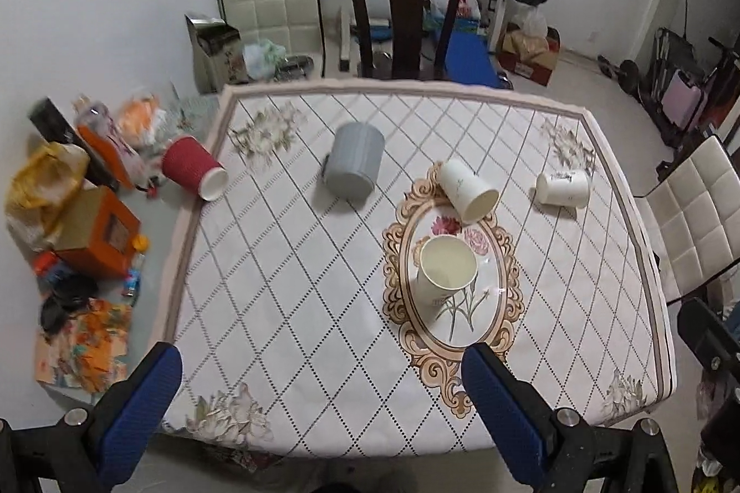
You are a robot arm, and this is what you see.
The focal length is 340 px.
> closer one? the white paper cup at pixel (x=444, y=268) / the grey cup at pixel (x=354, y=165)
The white paper cup.
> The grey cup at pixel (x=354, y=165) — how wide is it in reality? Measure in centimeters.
Roughly 8.0 centimeters.
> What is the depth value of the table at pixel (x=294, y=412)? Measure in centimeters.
Roughly 40.1 centimeters.
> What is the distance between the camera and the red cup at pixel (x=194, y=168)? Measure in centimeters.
Roughly 52.1 centimeters.
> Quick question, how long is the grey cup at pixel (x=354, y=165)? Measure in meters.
Roughly 0.130 meters.
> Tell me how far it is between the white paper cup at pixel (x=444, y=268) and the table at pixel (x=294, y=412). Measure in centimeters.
Roughly 26.3 centimeters.
